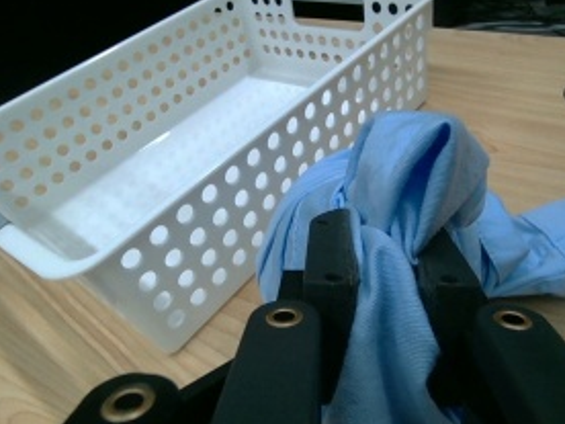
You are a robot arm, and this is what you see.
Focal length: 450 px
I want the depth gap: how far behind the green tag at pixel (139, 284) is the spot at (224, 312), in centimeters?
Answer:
no green tag in view
